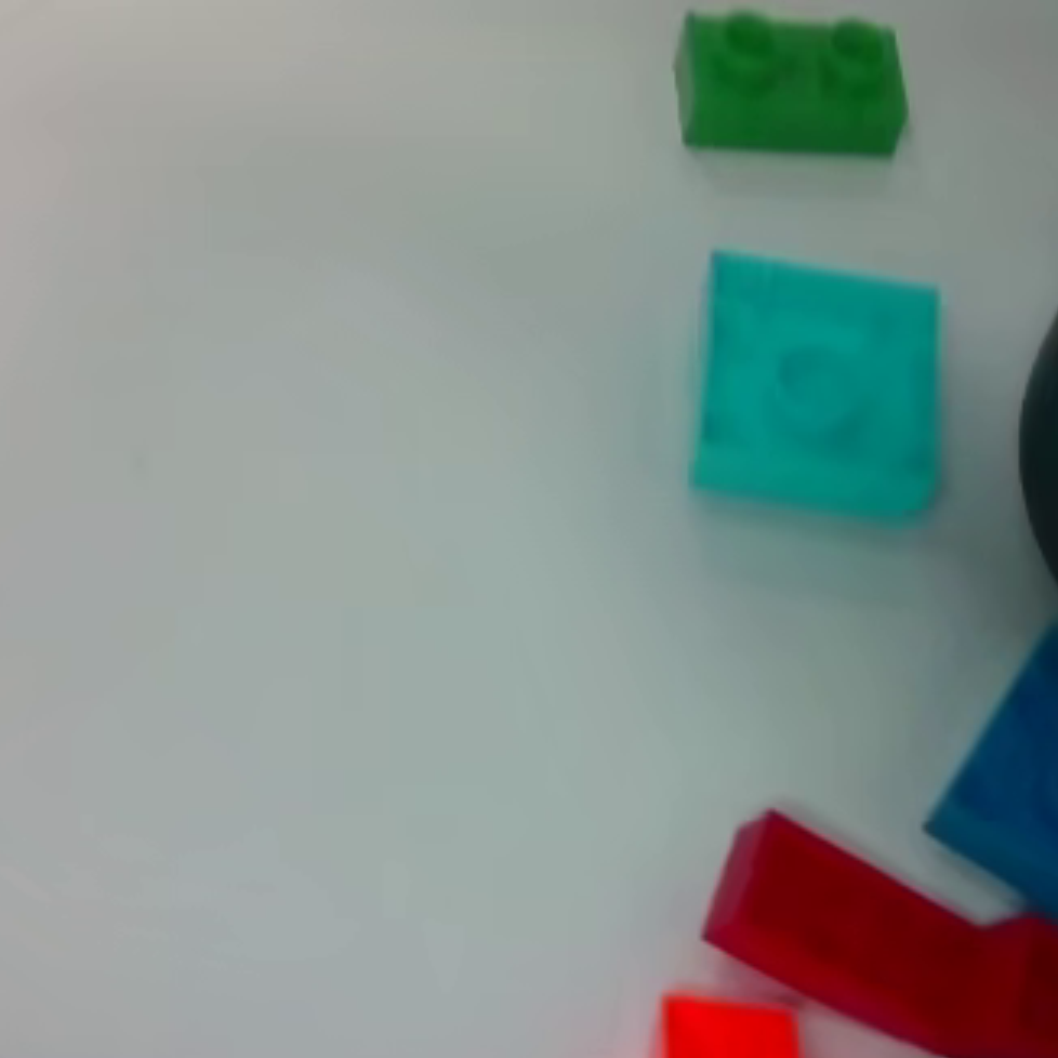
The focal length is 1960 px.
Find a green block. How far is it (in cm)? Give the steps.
Pixel: (770, 82)
Edge pixels: (676, 79), (903, 88)
Apparent span = sqrt((903 - 676)**2 + (88 - 79)**2) = 227 px
Real span ~ 3.4 cm
Depth = focal length * real span / apparent span = 1960 * 3.4 / 227 = 29.4 cm
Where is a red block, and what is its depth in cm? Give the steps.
Pixel: (1014, 997)
Edge pixels: (890, 1033), (941, 906)
Apparent span = sqrt((941 - 890)**2 + (1033 - 906)**2) = 137 px
Real span ~ 1.7 cm
Depth = focal length * real span / apparent span = 1960 * 1.7 / 137 = 24.3 cm
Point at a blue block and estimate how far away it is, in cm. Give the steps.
Pixel: (819, 381)
Edge pixels: (704, 376), (937, 398)
Apparent span = sqrt((937 - 704)**2 + (398 - 376)**2) = 234 px
Real span ~ 3.2 cm
Depth = focal length * real span / apparent span = 1960 * 3.2 / 234 = 26.8 cm
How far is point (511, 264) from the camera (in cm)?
27.6
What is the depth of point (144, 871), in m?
0.230
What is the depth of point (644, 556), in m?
0.261
